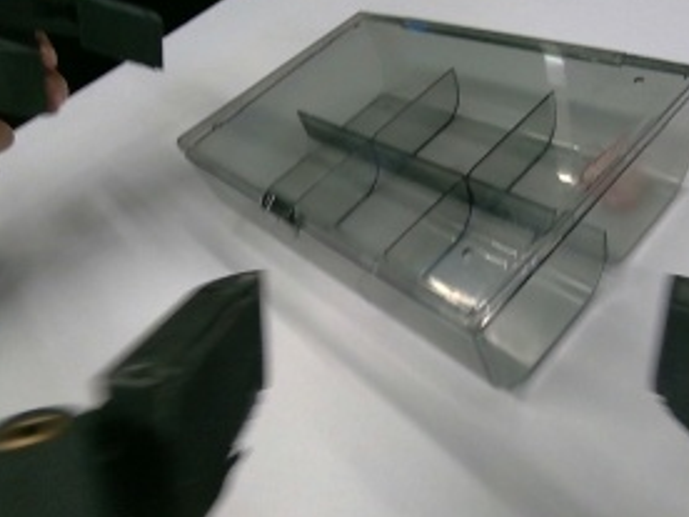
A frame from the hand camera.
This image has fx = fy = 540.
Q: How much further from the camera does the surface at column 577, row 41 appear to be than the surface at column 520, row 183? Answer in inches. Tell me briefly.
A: About 2.4 inches.
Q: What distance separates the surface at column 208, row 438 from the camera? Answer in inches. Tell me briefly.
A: 2.8 inches or so.
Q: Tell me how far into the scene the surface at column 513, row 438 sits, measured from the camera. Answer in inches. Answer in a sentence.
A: It's 6.5 inches away.
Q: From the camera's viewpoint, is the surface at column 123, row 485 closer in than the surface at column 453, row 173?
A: Yes
